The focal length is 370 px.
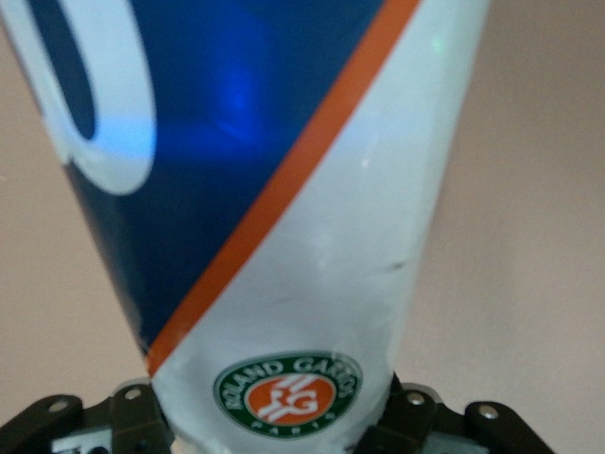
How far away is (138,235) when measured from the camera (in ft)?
0.311

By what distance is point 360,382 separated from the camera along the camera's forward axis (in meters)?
0.092

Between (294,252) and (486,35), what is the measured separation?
129 mm

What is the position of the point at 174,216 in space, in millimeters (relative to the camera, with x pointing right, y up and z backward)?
(-32, 4, -90)

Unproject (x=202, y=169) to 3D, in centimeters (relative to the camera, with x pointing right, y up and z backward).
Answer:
(-2.5, 1.5, -9.0)

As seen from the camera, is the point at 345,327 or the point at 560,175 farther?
the point at 560,175

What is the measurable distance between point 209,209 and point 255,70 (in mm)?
37

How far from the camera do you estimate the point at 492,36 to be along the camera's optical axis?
0.482ft

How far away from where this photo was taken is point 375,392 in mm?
98

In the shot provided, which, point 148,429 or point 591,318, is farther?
point 591,318

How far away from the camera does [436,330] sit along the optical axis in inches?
7.94

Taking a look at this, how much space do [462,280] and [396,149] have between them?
112 mm

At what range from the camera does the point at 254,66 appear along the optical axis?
0.091m

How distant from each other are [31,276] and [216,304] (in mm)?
177

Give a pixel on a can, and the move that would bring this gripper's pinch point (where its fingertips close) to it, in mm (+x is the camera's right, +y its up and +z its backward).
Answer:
(273, 207), offset (3, 68, 79)

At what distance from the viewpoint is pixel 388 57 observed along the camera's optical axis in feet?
0.336

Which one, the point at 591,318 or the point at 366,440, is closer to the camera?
the point at 366,440

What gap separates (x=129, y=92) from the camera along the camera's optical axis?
95mm
